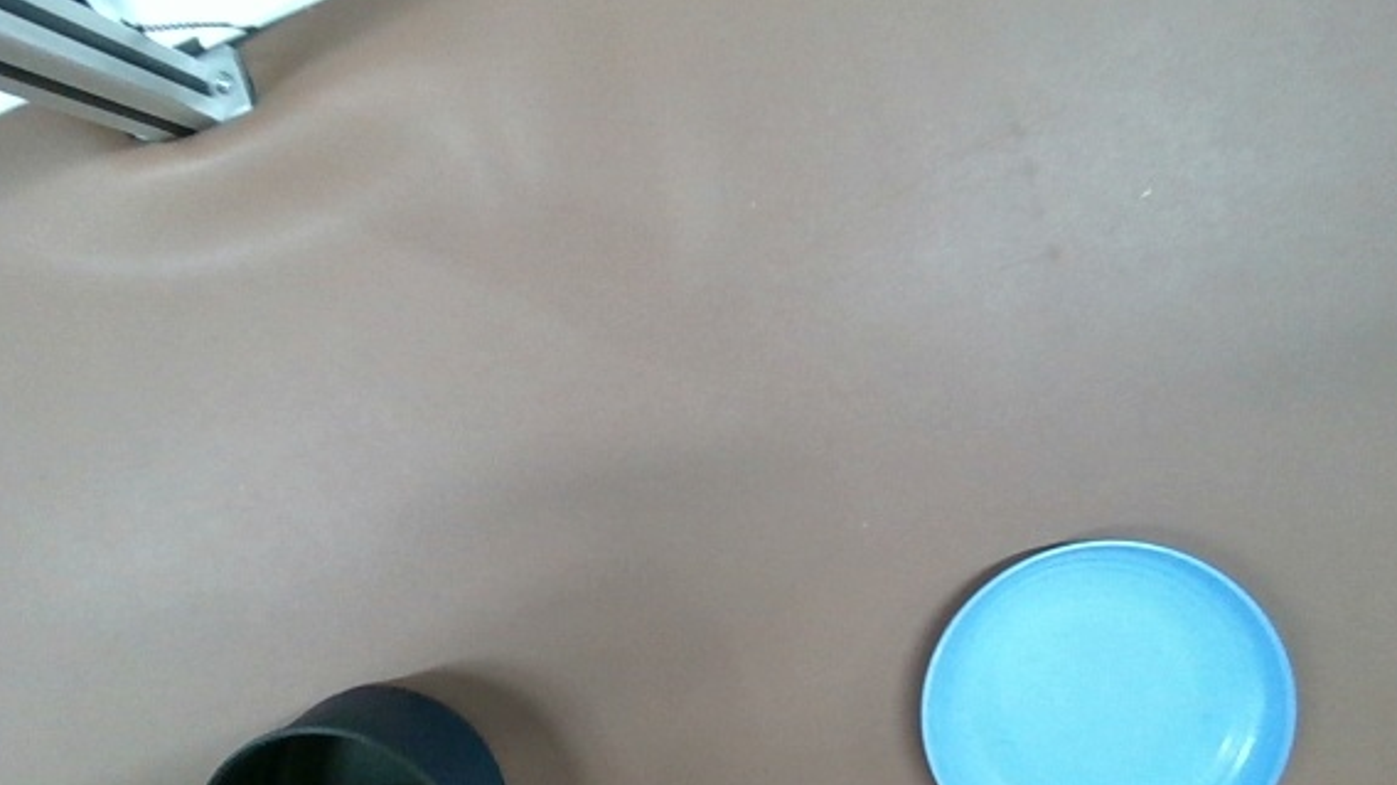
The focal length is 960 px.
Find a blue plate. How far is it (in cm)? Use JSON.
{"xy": [1110, 705], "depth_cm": 53.4}
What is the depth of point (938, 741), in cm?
54.1
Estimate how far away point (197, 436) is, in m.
0.594
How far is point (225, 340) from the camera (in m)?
0.582
